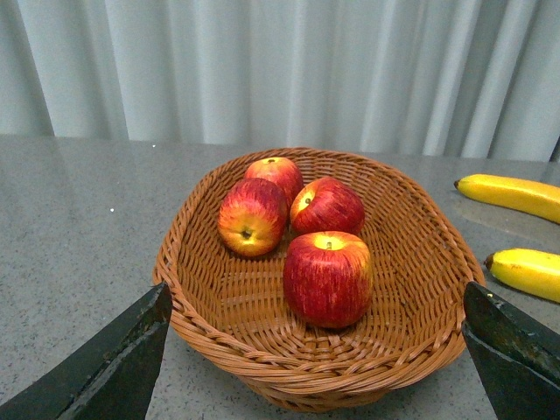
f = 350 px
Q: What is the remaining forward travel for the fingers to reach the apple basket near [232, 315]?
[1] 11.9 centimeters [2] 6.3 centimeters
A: 1
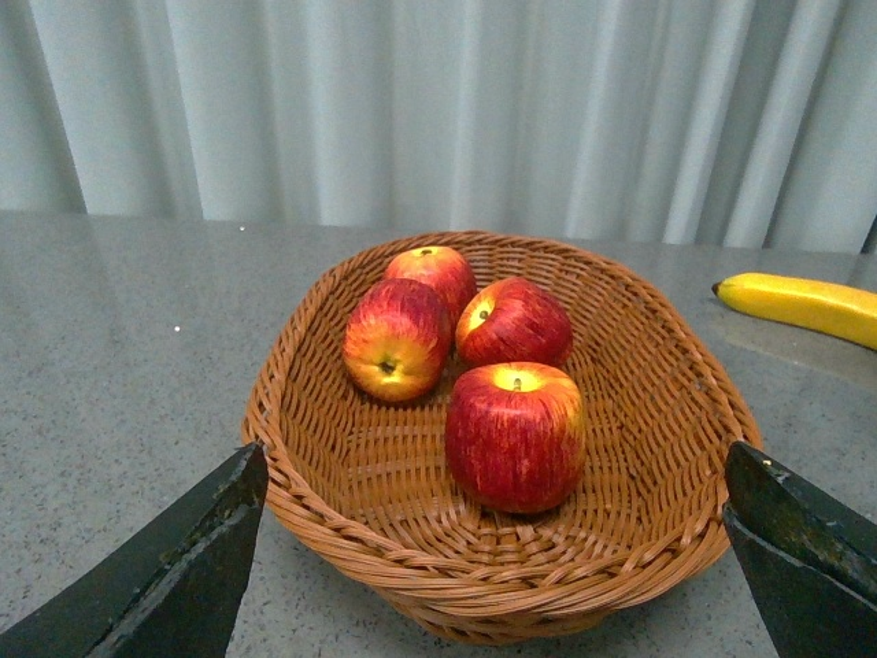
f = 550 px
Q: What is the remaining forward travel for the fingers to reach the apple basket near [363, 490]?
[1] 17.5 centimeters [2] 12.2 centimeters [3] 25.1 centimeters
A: 2
